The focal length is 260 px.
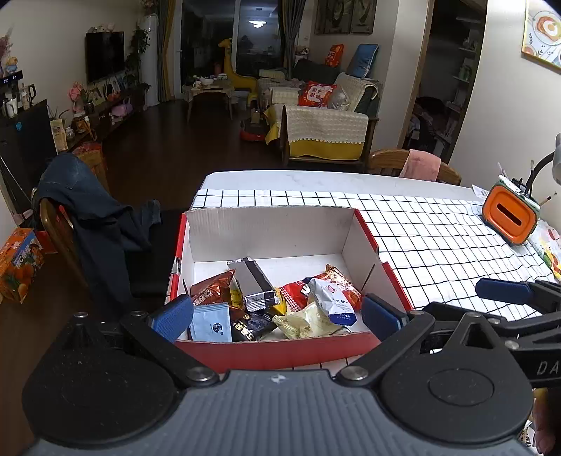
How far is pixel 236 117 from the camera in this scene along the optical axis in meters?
3.25

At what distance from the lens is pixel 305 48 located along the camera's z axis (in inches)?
148.15

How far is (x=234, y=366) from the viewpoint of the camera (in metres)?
0.28

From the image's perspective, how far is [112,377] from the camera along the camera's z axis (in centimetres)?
5.0

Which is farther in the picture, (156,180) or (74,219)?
(156,180)

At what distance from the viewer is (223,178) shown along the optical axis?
2.177 ft

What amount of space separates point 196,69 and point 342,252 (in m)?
4.80

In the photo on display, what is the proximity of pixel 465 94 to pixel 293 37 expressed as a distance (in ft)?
9.86

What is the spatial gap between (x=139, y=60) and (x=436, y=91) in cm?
457.3

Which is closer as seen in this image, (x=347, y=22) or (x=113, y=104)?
(x=347, y=22)

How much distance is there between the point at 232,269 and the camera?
0.37 metres

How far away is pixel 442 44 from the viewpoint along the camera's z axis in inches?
92.22

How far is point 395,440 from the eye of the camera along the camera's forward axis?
3.5cm

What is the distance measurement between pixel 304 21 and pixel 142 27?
2774 millimetres

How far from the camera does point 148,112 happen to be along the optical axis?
11.365ft

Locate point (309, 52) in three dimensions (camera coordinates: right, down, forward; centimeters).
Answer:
(55.6, -314.4, 375.6)

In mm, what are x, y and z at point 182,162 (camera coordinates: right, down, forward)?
(-875, -652, 2236)

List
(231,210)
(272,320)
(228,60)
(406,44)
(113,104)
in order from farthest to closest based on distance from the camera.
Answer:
(228,60)
(113,104)
(406,44)
(231,210)
(272,320)

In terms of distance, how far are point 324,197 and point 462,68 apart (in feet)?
10.85

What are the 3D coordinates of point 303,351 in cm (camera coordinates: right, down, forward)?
(2.8, 13.0, 26.8)

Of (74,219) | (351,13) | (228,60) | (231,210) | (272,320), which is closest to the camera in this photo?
(272,320)

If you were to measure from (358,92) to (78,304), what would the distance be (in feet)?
8.23

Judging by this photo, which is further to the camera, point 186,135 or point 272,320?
point 186,135
